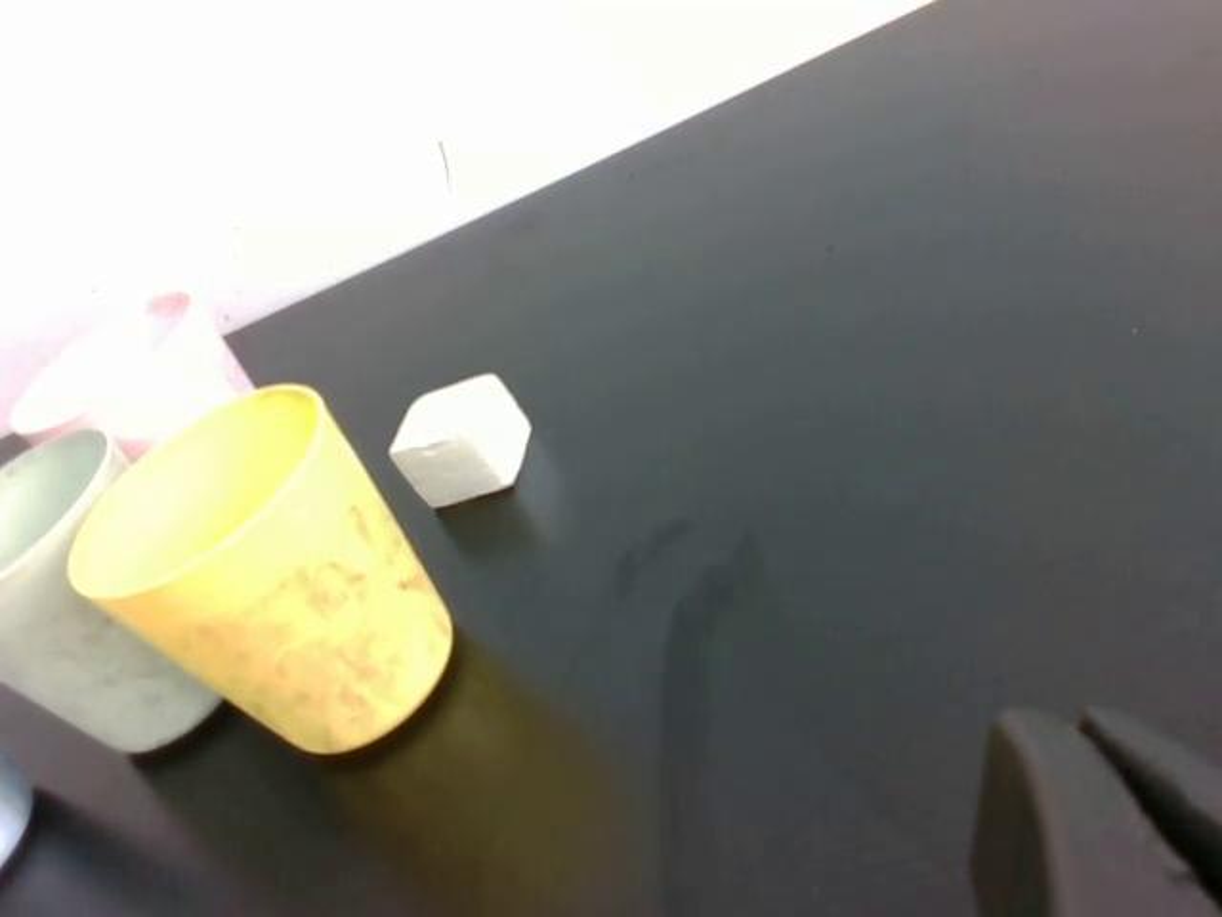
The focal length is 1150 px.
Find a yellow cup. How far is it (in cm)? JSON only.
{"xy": [249, 549], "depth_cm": 23.1}
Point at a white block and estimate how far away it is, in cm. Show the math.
Location: (461, 440)
Opposite edges: (395, 464), (527, 420)
Span in the image = √((527 - 395)² + (464 - 420)²) = 139 px
Real span ≈ 4.1 cm
Distance = focal length · real span / span in the image = 1150 · 4.1 / 139 = 33.9 cm
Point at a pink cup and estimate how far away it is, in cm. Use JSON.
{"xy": [155, 367], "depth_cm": 40.5}
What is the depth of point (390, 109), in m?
0.58
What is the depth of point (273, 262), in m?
0.62
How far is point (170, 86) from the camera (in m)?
0.57
